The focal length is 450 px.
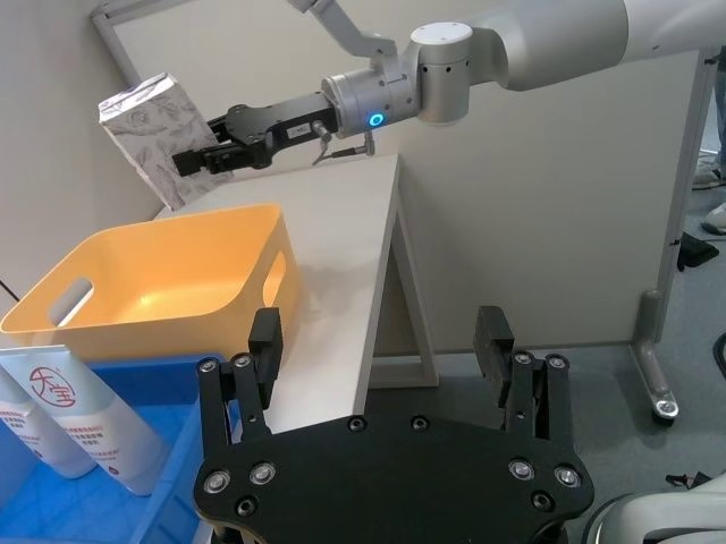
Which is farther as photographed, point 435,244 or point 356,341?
point 435,244

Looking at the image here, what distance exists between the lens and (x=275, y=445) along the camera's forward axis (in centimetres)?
12.2

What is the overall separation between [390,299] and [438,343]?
19.5 cm

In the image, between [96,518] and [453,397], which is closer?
[96,518]

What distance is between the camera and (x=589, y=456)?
1.06 metres

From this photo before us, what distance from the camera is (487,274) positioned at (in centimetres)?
104.3

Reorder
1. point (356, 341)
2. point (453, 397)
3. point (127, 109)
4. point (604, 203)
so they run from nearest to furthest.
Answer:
point (127, 109), point (356, 341), point (604, 203), point (453, 397)

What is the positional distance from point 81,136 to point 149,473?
2.081ft

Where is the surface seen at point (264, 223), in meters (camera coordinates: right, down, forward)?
(-0.127, -0.064, 0.583)

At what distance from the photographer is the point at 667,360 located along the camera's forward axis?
1228 millimetres

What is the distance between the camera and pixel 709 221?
1.57 metres

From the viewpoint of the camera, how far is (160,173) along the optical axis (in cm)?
40.4

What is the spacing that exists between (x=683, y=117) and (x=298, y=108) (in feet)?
2.40

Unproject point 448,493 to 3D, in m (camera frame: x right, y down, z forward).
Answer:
(0.021, 0.054, 0.109)

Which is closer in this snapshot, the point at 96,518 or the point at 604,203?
the point at 96,518

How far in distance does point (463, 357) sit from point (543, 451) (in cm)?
129.0

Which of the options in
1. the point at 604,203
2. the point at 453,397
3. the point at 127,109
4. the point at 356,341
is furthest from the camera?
the point at 453,397

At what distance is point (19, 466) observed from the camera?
1.590 ft

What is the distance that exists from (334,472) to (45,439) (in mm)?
443

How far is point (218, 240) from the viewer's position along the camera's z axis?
2.006ft

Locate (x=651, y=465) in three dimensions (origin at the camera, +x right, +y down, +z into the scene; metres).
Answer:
(0.664, 0.442, 1.012)

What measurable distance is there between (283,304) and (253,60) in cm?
50.2

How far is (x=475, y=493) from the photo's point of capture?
109mm
